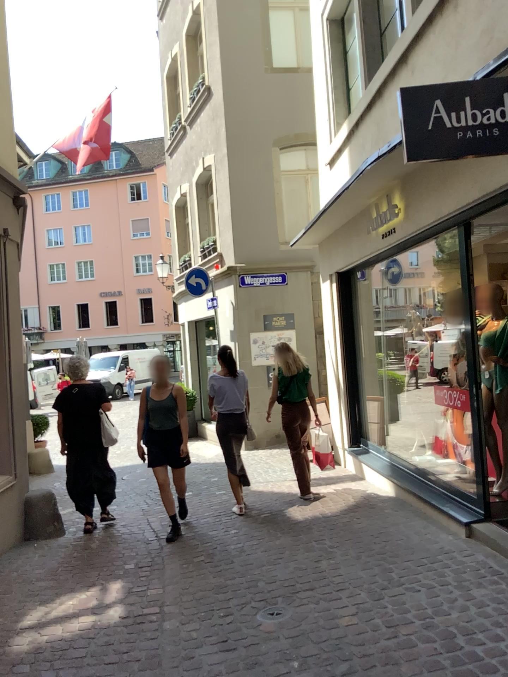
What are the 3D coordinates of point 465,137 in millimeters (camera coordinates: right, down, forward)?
(1020, -964, 2725)

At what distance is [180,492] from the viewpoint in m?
4.88

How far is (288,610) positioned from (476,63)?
11.2ft

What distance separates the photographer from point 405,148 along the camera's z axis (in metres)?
2.80

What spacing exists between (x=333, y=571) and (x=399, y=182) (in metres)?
2.96

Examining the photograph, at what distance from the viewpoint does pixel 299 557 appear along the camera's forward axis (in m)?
4.03

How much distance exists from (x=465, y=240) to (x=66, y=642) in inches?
142

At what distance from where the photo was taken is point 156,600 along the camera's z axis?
354cm

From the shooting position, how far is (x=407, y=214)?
4.63 meters

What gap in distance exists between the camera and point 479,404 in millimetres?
4023

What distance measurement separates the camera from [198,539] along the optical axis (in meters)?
4.80

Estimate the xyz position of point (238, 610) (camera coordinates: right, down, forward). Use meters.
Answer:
(-0.10, 1.59, 3.27)

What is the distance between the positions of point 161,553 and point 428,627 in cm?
242

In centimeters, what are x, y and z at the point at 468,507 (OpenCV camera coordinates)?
(162, 130, 428)

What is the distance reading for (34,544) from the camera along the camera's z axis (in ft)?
16.2

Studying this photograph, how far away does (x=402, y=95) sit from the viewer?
283 centimetres
